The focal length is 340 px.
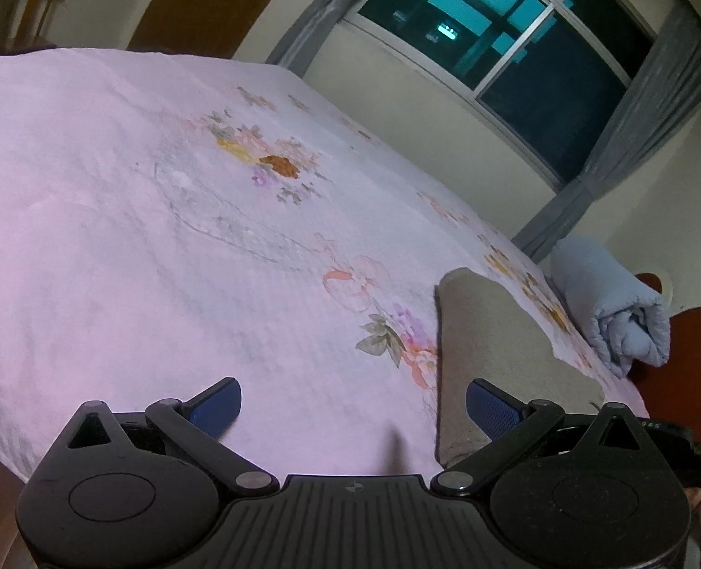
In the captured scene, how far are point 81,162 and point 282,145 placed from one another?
343 millimetres

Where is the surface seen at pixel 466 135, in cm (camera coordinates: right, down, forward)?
(60.6, -78.9, 162.3)

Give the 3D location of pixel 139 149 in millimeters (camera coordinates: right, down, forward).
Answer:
(-195, -127, 259)

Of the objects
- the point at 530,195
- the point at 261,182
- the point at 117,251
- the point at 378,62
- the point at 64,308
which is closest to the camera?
the point at 64,308

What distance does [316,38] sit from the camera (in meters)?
1.380

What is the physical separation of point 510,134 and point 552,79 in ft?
1.513

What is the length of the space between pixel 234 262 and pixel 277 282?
34mm

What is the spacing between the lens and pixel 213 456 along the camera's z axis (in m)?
0.067

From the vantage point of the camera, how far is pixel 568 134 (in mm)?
1552

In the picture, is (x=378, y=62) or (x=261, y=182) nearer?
(x=261, y=182)

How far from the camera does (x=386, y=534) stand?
0.046 metres

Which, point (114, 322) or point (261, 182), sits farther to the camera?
point (261, 182)

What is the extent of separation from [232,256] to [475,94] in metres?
1.815

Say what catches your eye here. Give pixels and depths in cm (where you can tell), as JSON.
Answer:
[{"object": "window", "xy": [516, 41]}, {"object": "rolled light-blue blanket", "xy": [617, 312], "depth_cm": 88.8}, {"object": "pink floral bedsheet", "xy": [171, 211], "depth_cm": 22.8}, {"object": "grey-brown pants", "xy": [493, 349]}, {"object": "reddish-brown headboard", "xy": [690, 349]}]

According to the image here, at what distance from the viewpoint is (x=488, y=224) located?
1.243m

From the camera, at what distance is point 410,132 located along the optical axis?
1.642 meters

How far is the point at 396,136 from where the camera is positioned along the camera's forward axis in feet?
5.437

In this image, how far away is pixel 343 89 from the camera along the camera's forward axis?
5.153ft
